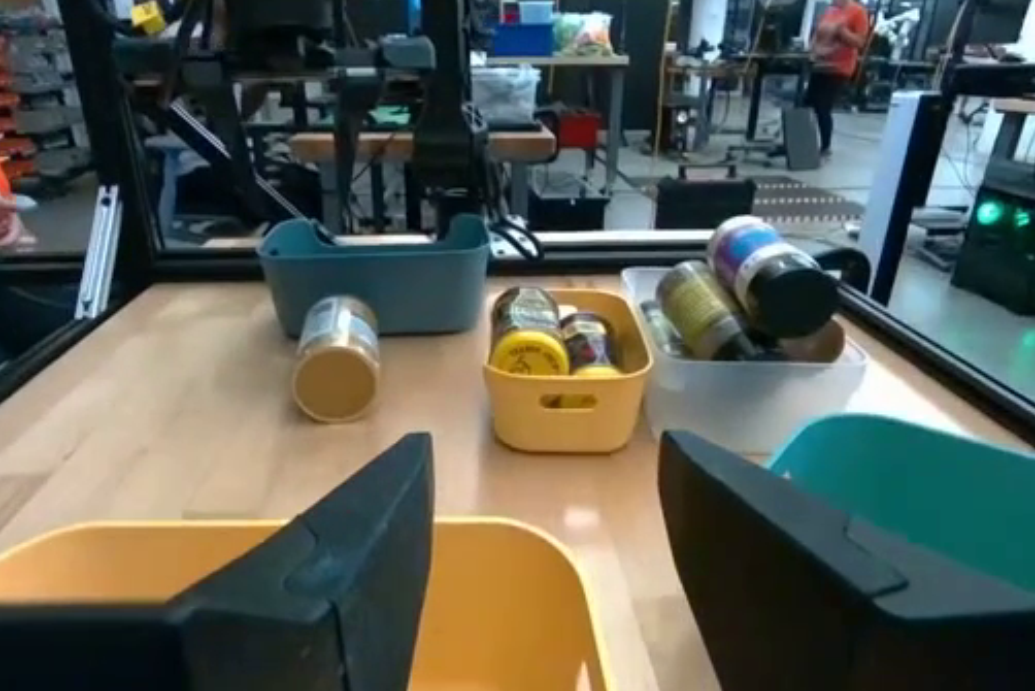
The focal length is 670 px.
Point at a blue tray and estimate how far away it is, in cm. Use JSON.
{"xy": [421, 281], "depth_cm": 57.7}
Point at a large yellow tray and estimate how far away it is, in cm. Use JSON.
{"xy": [508, 654], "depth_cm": 26.2}
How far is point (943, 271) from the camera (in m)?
3.26
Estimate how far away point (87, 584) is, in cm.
25.2
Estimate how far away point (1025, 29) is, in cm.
303.7
